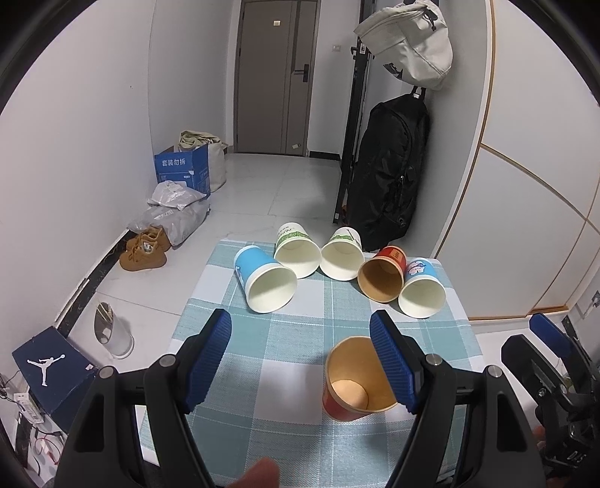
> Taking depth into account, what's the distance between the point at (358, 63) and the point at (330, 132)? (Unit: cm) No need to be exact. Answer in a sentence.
It's about 152 cm.
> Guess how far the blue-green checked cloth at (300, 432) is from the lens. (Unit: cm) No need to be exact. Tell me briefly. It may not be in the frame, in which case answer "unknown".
Roughly 18 cm.
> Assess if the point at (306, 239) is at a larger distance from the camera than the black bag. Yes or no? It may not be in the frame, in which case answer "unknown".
no
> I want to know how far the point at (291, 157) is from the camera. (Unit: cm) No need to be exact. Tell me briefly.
About 227 cm.
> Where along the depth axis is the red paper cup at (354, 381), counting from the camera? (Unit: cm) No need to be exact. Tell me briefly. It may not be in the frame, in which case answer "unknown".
Close to 22 cm.
